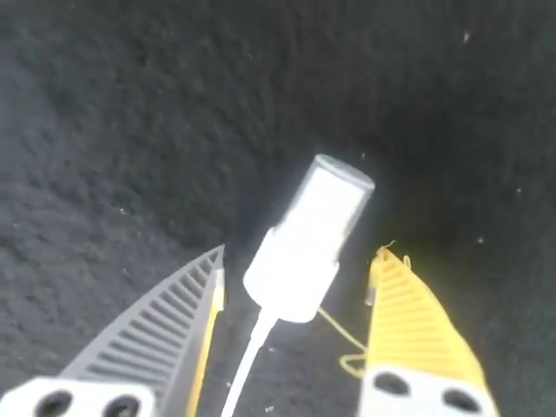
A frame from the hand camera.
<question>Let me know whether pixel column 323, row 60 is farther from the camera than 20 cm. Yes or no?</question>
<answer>no</answer>
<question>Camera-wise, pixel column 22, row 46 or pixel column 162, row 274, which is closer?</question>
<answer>pixel column 22, row 46</answer>
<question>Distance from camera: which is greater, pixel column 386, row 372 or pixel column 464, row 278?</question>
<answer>pixel column 464, row 278</answer>
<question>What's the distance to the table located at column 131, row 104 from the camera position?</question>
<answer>12.1 cm</answer>
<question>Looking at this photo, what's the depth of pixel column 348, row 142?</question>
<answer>12.3 cm</answer>
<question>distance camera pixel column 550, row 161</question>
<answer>12.3 cm</answer>
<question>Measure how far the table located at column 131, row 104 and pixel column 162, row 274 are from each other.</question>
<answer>5.8 cm</answer>
